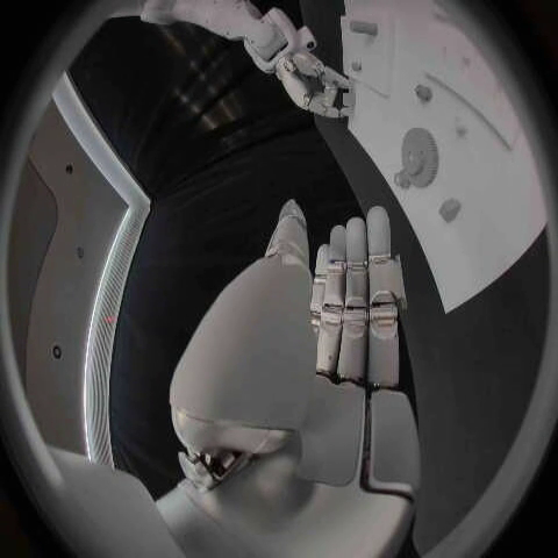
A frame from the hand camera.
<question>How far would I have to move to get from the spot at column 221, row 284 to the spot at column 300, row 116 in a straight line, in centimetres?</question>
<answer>Close to 120.7 centimetres.</answer>
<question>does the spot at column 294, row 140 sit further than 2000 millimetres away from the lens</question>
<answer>No.</answer>
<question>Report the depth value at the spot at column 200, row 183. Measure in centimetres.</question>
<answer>About 114.0 centimetres from the camera.</answer>
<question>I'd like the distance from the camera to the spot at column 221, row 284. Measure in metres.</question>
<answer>The camera is 0.754 metres from the spot at column 221, row 284.</answer>
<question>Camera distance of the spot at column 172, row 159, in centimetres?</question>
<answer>Approximately 109.5 centimetres.</answer>
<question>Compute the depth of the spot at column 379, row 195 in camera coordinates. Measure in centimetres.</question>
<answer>Depth: 28.6 centimetres.</answer>
